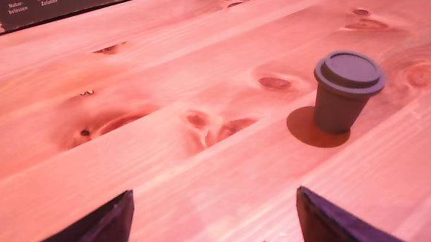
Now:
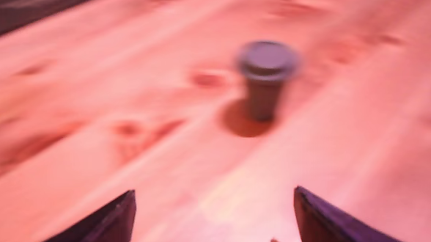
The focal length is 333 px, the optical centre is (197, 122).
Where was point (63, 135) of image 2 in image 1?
[137, 116]
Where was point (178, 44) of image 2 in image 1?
[249, 44]
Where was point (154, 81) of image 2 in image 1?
[225, 77]
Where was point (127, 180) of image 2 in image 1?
[196, 169]
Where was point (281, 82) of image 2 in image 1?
[367, 97]
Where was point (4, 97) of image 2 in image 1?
[81, 71]
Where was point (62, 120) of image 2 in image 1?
[136, 102]
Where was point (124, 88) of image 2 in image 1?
[195, 79]
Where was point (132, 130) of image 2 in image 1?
[203, 122]
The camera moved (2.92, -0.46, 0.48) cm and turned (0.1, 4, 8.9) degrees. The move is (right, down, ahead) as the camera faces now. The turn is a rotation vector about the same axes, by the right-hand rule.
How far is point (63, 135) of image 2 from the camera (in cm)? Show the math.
Match in image 1: (137, 116)
Lens distortion: small
Corrected for the turn = (137, 116) rotated by (-0.1, -4, -8.9) degrees = (113, 128)
Parallax in x = 113 - 63 = 50 px
Pixels from centre = 113 - 197 = -84 px
Depth = (focal length * move right - pixels from centre * move ahead) / parallax = (333 * 2.92 - (-84) * 0.48) / 50 = (972.36 - (-40.32)) / 50 = 1012.68 / 50 = 20.3 cm
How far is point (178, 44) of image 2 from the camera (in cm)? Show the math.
Match in image 1: (249, 44)
Lens distortion: small
Corrected for the turn = (249, 44) rotated by (-0.1, -4, -8.9) degrees = (213, 40)
Parallax in x = 213 - 178 = 35 px
Pixels from centre = 213 - 197 = 16 px
Depth = (focal length * move right - pixels from centre * move ahead) / parallax = (333 * 2.92 - 16 * 0.48) / 35 = (972.36 - 7.68) / 35 = 964.68 / 35 = 27.6 cm
